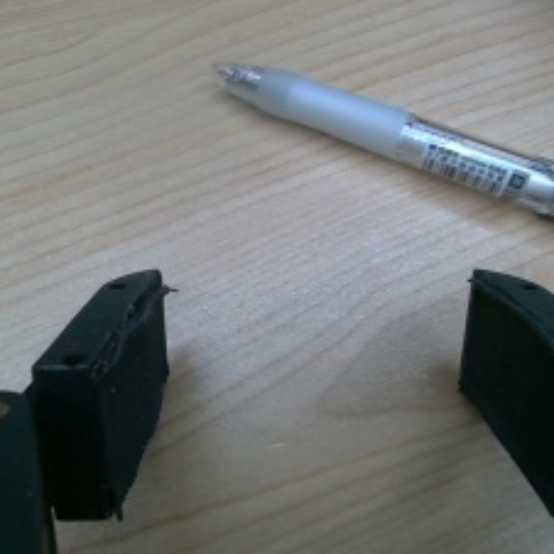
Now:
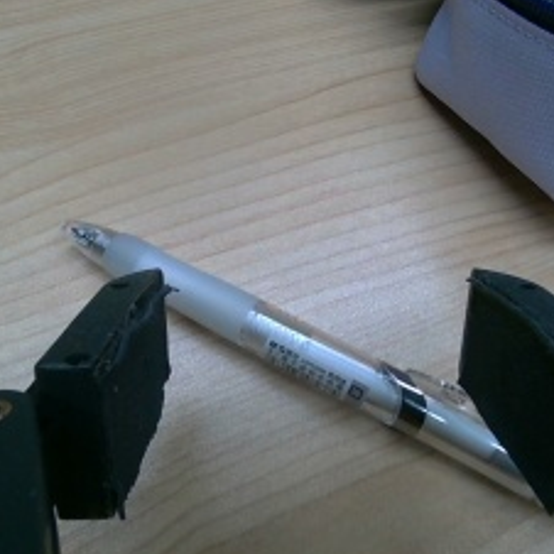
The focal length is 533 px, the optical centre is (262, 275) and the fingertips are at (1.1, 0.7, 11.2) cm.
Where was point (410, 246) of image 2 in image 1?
[534, 75]
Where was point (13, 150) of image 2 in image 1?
[141, 18]
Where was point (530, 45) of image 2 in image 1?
out of view
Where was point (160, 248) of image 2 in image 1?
[310, 80]
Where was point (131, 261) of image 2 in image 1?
[283, 93]
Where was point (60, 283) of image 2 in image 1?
[213, 121]
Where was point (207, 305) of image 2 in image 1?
[362, 127]
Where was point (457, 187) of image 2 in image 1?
out of view
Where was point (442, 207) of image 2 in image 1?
out of view
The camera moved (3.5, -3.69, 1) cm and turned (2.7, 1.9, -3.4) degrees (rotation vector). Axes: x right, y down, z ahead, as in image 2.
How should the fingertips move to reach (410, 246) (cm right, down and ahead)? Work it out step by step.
In image 1: (534, 75)
Lens distortion: small
Corrected for the turn = (534, 75) rotated by (-2.7, -1.9, 3.4) degrees = (518, 121)
Shift in y = 121 - 246 = -125 px
Pixels from centre = 121 - 275 = -154 px
Depth = (focal length * move down - pixels from centre * move ahead) / shift = (533 * (-3.69) - (-154) * 1) / (-125) = (-1966.77 - (-154)) / (-125) = -1812.77 / (-125) = 14.5 cm
Right of the camera = (x - centre x) * depth / focal length = (410 - 262) * 14.5 / 533 = 4.0 cm
Down from the camera = (y - centre y) * depth / focal length = (246 - 275) * 14.5 / 533 = -0.8 cm
Offset = (right, down, depth) - fingertips = (4.0, -0.8, 14.5) - (1.1, 0.7, 11.2) = (2.9, -1.5, 3.3) cm
Between the fingers? no
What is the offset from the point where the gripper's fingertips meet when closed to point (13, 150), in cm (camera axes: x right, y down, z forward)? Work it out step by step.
In image 1: (141, 18)
Lens distortion: small
Corrected for the turn = (141, 18) rotated by (-2.7, -1.9, 3.4) degrees = (140, 39)
Shift in x = 140 - 13 = 127 px
Pixels from centre = 140 - 262 = -122 px
Depth = (focal length * move right - pixels from centre * move ahead) / shift = (533 * 3.5 - (-122) * 1) / 127 = (1865.5 - (-122)) / 127 = 1987.5 / 127 = 15.6 cm
Right of the camera = (x - centre x) * depth / focal length = (13 - 262) * 15.6 / 533 = -7.3 cm
Down from the camera = (y - centre y) * depth / focal length = (150 - 275) * 15.6 / 533 = -3.7 cm
Offset = (right, down, depth) - fingertips = (-7.3, -3.7, 15.6) - (1.1, 0.7, 11.2) = (-8.4, -4.4, 4.4) cm
Between the fingers? no
